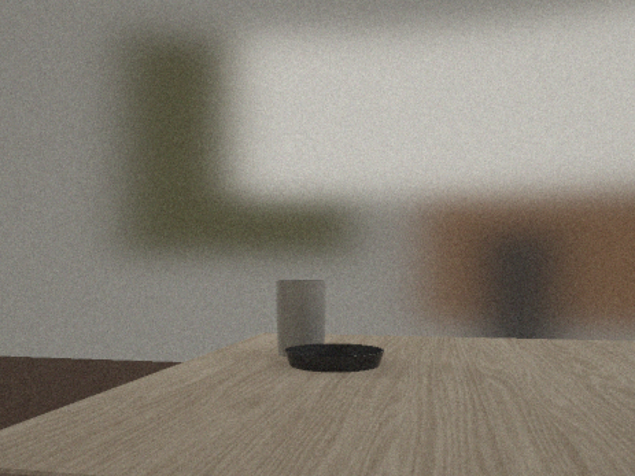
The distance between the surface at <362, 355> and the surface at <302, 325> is 12.7 centimeters.
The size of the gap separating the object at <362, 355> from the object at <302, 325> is 0.7 centimeters.
